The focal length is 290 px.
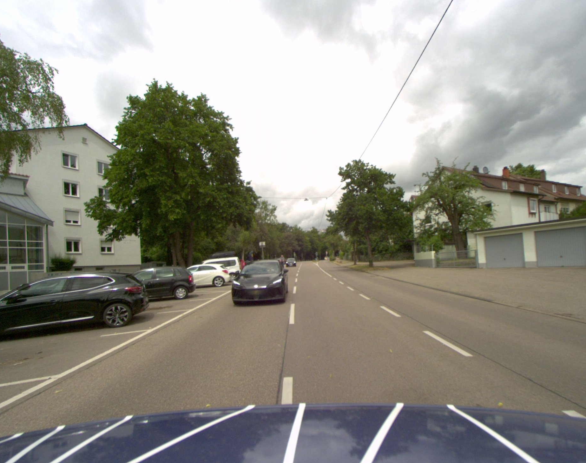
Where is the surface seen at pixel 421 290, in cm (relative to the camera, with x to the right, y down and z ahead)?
(589, 271, 1278)

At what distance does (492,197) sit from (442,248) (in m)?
10.6

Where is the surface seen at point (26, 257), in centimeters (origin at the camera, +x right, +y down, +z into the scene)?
(-1776, 181, 1994)

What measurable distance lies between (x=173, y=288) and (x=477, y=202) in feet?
90.5

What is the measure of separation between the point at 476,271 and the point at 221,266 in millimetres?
16481

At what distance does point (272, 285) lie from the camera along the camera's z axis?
376 inches

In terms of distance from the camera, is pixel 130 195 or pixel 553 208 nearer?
pixel 130 195

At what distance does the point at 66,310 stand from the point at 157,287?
5.08 meters

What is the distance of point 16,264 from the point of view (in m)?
23.1

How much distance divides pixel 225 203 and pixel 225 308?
11.5 meters

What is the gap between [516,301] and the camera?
858 cm

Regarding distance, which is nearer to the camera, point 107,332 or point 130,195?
point 107,332

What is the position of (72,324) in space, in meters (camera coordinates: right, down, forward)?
(-5.16, 2.21, 6.82)

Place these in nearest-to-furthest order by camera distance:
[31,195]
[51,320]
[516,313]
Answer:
[51,320], [516,313], [31,195]

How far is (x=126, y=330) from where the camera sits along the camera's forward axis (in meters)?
7.41

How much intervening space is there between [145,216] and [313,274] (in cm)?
1527

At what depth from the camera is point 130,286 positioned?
301 inches

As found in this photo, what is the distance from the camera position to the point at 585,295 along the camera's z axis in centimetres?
846

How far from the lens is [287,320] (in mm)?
7489

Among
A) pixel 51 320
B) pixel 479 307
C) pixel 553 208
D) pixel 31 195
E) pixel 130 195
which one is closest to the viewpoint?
pixel 51 320

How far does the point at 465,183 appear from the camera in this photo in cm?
2717

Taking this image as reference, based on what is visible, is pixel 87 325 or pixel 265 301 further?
pixel 265 301

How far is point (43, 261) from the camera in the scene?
20552 millimetres
